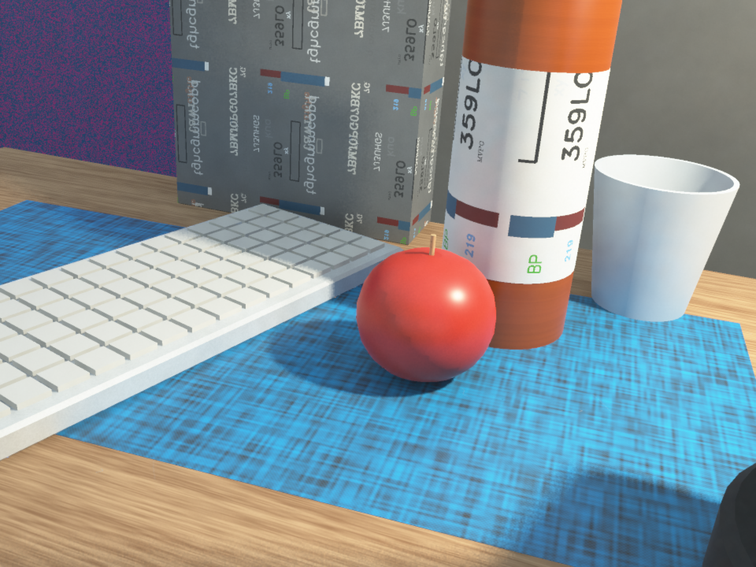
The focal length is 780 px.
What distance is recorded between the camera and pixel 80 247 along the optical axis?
1.731 feet

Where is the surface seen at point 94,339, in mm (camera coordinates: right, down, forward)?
(-138, 27, 383)

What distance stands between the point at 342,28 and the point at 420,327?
258 millimetres

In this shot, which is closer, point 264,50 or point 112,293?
point 112,293

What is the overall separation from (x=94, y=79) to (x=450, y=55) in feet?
6.71

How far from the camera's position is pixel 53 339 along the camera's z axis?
377 millimetres

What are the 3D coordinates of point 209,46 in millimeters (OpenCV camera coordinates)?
(-121, -171, 564)

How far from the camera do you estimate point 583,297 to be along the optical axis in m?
0.51

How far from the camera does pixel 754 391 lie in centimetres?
40.8

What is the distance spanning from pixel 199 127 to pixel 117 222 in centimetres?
9.3

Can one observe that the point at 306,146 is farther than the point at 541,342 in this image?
Yes

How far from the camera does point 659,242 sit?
450mm

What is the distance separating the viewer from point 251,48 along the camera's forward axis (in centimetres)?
55.4

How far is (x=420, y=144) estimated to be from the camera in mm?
550

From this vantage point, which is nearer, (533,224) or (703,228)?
(533,224)

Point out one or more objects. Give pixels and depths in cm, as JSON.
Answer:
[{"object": "keyboard", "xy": [161, 311], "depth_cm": 41.2}]

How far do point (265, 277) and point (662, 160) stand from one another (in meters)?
0.26

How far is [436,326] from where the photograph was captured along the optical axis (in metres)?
0.36
